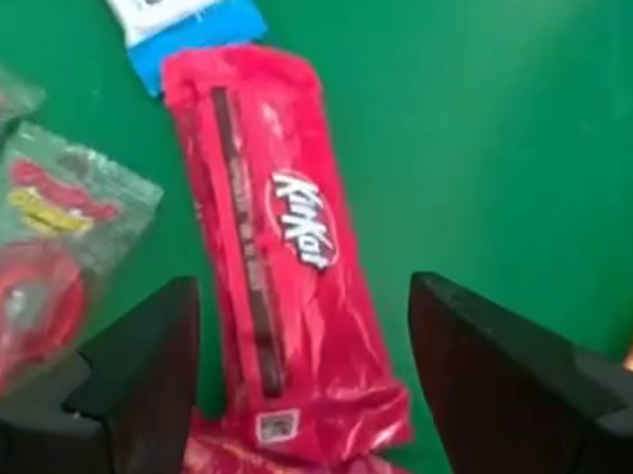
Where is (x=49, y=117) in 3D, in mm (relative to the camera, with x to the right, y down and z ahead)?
(-64, -29, 132)

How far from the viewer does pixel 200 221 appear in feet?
0.394

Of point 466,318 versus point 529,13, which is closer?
point 466,318

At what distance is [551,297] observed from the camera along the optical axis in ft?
0.454

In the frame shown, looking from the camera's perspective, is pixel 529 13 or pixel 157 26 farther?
pixel 529 13

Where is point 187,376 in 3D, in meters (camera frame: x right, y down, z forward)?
(-0.020, 0.022, 0.091)

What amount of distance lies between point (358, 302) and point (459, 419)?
0.110ft

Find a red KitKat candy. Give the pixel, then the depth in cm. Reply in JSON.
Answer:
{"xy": [274, 248], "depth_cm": 11.5}

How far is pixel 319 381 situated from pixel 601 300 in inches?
2.77

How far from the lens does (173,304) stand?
8.8 cm

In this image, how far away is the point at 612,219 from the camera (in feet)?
0.476

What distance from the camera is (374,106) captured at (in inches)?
5.69

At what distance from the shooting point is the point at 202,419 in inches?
4.50

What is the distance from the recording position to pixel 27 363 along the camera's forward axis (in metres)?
0.115

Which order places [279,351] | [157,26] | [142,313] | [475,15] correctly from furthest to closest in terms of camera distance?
[475,15] → [157,26] → [279,351] → [142,313]

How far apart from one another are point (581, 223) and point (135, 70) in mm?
111

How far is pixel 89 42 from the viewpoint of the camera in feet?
0.454

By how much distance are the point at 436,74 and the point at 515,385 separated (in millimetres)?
95
